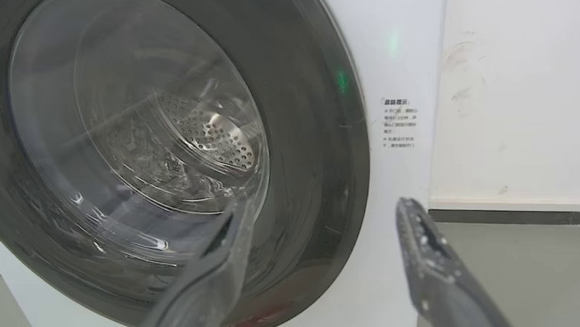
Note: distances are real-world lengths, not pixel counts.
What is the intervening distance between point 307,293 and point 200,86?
0.25 m

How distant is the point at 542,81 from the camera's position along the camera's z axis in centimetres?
78.6

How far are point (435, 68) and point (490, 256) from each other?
756 mm

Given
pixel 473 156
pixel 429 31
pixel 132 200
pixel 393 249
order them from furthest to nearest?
1. pixel 473 156
2. pixel 132 200
3. pixel 393 249
4. pixel 429 31

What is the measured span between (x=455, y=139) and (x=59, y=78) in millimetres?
825

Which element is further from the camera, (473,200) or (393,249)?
(473,200)

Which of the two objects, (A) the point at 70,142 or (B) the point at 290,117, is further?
(A) the point at 70,142

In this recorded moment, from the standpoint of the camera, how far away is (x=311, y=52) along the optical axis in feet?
0.90

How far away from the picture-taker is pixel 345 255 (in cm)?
33.5

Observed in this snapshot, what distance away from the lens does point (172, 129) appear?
1.509ft

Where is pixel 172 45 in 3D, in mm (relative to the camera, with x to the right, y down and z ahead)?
(-121, -120, 388)

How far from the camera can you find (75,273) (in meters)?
0.47

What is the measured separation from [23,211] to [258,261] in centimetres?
30.4

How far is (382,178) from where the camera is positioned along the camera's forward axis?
1.156 feet

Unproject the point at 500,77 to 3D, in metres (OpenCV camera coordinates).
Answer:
(0.486, -0.200, 0.808)

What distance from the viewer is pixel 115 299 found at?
47.1 centimetres

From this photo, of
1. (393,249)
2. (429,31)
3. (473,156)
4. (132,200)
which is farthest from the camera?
(473,156)

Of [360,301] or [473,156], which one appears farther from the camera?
[473,156]

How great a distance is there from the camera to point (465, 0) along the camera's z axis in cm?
76.3

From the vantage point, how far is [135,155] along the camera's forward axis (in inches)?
19.38

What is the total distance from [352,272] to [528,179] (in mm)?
731

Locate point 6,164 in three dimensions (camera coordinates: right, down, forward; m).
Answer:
(-0.333, 0.001, 0.441)

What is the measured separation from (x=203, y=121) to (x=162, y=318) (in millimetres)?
382
